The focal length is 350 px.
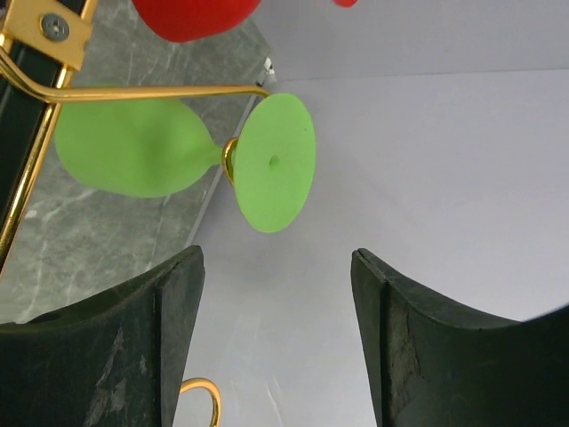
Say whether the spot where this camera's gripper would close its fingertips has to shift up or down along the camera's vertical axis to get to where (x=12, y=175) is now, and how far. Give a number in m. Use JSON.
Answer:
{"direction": "up", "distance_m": 0.027}

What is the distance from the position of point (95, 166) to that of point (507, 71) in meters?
0.464

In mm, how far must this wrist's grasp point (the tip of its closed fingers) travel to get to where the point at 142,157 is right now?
120

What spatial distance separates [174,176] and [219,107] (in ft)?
1.062

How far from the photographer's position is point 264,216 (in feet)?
0.612

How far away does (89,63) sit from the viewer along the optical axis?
0.363m

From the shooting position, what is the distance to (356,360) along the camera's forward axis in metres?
0.382

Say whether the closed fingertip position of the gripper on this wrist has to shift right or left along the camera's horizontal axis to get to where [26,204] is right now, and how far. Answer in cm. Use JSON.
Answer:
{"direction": "left", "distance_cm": 7.6}

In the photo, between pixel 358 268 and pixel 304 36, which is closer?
pixel 358 268

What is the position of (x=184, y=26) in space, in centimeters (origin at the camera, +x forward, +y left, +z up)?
(27.2, 8.4, 14.5)

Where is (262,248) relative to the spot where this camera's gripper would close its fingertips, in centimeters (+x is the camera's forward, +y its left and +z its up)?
(34.7, 3.7, -3.6)

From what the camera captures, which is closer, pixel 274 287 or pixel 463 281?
pixel 463 281

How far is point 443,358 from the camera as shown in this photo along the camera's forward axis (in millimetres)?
61

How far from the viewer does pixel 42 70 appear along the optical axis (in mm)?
101

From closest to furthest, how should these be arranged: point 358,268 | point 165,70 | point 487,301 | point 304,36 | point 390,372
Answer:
point 390,372 < point 358,268 < point 487,301 < point 165,70 < point 304,36

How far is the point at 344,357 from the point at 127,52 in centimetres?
42.2

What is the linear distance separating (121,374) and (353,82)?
0.534 metres

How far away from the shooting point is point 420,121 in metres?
0.458

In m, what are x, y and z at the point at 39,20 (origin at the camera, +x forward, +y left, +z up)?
(0.096, 0.070, 0.053)

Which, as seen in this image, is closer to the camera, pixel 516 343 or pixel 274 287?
pixel 516 343

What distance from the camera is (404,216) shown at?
1.373 ft

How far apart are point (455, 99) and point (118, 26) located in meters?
0.411

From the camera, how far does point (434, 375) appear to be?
0.213ft

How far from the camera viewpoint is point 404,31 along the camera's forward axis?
17.29 inches

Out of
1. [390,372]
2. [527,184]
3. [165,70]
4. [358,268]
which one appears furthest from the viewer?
[165,70]

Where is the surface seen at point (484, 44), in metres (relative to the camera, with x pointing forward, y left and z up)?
(0.411, -0.229, 0.197)

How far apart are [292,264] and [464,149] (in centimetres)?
25.6
